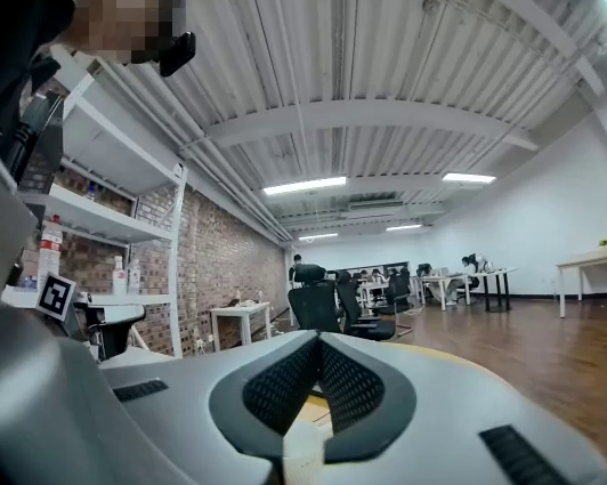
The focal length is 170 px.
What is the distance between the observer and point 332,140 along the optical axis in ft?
7.43

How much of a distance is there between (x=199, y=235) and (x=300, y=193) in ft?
6.69

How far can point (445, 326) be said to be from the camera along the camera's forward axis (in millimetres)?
2093

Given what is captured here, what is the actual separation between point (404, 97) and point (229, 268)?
3.48m

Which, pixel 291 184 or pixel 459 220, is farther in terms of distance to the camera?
pixel 459 220

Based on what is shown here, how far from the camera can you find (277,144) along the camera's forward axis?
90.33 inches

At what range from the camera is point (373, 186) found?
3.07m

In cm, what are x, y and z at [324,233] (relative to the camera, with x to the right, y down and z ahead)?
(61.7, -27.2, 504.1)

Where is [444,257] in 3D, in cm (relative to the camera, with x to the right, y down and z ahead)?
(396.5, 39.8, 394.0)

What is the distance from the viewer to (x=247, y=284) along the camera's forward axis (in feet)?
10.98

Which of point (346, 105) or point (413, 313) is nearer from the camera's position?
point (346, 105)

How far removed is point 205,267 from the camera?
2.24 metres

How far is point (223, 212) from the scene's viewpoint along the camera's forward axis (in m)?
2.79

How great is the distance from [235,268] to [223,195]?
128.2 cm

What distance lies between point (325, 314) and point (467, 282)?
12.133 feet

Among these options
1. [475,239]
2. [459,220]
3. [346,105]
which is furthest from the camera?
[459,220]

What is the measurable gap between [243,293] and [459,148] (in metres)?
4.75

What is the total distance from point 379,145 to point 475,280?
151.91 inches

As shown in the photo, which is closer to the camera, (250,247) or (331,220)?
(250,247)

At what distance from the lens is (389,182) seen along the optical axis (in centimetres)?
299.4

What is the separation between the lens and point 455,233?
3.55m

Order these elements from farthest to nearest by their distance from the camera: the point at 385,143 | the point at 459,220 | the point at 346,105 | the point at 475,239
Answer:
the point at 459,220 > the point at 475,239 > the point at 385,143 > the point at 346,105

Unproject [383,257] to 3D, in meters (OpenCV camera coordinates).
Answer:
(2.295, 0.420, 4.586)
